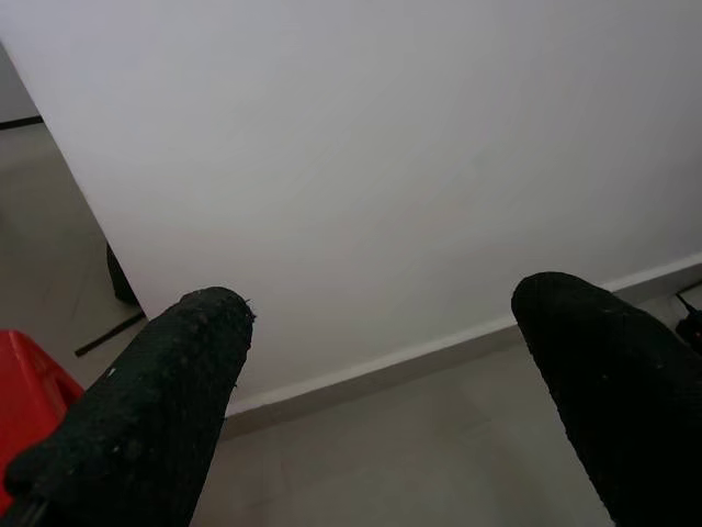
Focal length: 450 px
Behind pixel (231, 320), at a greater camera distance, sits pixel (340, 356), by 72.9 cm.
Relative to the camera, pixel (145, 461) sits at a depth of 6.1 cm.
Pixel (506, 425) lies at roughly 83.1 cm from the camera.
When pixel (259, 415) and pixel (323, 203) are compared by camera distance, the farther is pixel (259, 415).
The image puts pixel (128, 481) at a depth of 6.0 cm.
